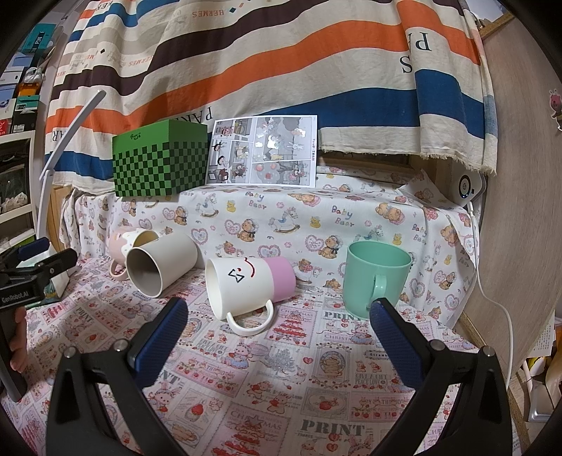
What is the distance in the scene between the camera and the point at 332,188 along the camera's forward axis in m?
0.39

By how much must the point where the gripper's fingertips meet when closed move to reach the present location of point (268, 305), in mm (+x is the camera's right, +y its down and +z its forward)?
(-15, 52, 136)

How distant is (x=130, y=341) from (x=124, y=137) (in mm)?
416

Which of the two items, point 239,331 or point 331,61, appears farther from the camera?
point 331,61

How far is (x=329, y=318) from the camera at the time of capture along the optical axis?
27.0cm

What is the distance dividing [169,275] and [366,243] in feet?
0.97

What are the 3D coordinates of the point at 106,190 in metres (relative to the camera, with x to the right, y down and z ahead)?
(-0.446, -0.119, 0.414)

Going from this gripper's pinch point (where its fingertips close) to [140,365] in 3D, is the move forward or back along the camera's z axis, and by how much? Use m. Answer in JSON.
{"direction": "back", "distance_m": 0.075}

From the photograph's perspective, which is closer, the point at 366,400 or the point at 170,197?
the point at 366,400

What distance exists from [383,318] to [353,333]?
0.18 metres

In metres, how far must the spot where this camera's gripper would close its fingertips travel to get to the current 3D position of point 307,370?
0.12

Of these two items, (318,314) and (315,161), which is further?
(315,161)

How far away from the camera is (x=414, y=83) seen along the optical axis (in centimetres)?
22.6

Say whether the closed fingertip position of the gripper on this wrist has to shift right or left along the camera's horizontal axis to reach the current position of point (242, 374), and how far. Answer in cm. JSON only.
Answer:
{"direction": "left", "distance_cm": 3.7}

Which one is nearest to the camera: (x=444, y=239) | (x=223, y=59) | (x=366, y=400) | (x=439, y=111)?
(x=366, y=400)

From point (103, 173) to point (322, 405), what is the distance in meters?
0.65

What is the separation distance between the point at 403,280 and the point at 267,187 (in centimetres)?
26.4

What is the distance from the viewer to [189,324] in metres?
0.24

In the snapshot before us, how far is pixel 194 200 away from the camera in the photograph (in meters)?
0.34

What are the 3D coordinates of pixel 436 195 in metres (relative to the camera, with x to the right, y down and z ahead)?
(0.309, -0.081, 0.337)

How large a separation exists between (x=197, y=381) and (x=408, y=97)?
464 millimetres

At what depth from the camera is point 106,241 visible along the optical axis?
42.0 cm

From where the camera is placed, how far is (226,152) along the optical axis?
41.7 centimetres

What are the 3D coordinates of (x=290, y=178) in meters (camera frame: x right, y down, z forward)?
(0.021, -0.111, 0.400)

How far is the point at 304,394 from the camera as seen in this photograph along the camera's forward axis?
6.19 inches

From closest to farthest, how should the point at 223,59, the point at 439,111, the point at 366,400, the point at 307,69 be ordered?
the point at 366,400
the point at 439,111
the point at 307,69
the point at 223,59

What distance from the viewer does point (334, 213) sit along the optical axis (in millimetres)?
300
